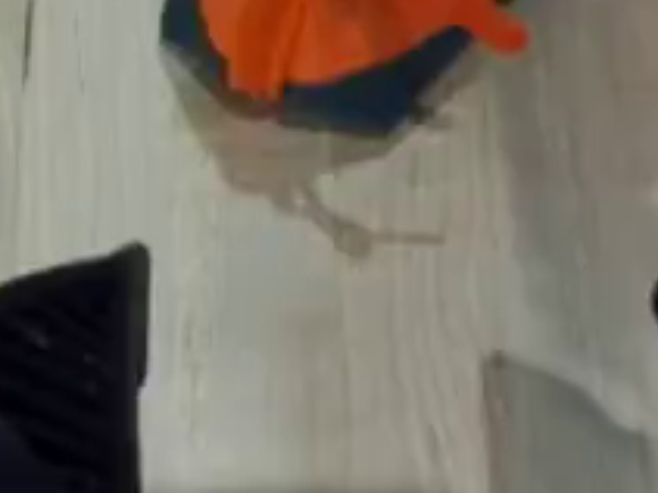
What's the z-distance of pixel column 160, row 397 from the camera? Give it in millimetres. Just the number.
307

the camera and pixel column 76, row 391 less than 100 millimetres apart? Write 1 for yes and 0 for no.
0

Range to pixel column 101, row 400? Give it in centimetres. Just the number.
15.4

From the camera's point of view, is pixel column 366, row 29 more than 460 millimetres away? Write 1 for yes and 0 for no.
0

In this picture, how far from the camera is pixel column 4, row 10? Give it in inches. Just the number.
13.3

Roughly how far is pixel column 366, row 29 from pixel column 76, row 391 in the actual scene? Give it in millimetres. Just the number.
169

